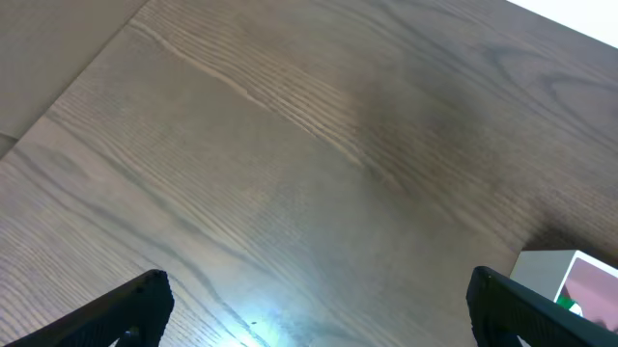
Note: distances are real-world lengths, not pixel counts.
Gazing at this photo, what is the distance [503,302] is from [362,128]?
0.37 m

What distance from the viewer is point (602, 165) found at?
0.41 m

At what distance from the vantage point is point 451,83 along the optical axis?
1.474ft

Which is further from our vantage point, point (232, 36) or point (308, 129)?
point (232, 36)

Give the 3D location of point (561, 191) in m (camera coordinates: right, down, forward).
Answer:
(0.325, 0.023, 0.403)

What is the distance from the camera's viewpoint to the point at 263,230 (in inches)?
16.12

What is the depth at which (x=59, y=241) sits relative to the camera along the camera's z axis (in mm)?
419

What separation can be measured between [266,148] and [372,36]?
238 millimetres

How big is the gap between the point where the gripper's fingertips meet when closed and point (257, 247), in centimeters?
32.2

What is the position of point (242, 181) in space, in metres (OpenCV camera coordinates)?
(-0.093, 0.011, 0.428)

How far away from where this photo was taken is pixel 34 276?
409mm

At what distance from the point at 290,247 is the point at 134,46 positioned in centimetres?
40.1

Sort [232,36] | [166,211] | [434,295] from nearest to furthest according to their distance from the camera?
[434,295], [166,211], [232,36]

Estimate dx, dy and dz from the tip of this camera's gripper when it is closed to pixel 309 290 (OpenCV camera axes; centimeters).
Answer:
(-0.1, 11.1, 29.3)

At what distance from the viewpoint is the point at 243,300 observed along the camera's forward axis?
0.39m

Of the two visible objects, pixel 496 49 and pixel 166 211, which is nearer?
pixel 166 211

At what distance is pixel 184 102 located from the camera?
0.46 meters

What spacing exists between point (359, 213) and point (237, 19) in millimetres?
359

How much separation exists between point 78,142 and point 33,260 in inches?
6.72

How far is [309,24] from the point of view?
0.49m

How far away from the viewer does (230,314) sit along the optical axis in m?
0.39

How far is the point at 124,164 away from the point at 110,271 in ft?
0.48

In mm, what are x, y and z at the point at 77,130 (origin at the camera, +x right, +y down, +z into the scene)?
(-347, -64, 461)

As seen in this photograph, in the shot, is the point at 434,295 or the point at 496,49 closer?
the point at 434,295

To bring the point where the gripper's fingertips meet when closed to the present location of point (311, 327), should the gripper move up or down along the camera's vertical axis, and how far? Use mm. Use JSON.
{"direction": "down", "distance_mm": 152}

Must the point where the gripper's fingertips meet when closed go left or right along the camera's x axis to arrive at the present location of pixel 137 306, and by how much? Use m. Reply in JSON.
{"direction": "left", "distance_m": 0.043}

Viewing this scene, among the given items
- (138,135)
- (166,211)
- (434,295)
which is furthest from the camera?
(138,135)
